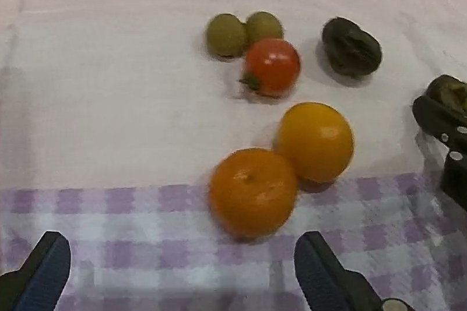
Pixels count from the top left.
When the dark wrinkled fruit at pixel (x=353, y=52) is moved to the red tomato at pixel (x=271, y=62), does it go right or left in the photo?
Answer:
Left.
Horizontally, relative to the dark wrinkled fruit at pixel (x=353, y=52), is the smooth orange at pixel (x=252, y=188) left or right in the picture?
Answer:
Left.
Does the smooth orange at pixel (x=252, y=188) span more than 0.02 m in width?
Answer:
Yes.
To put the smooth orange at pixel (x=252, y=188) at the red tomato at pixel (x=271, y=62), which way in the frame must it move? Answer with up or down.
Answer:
Up.
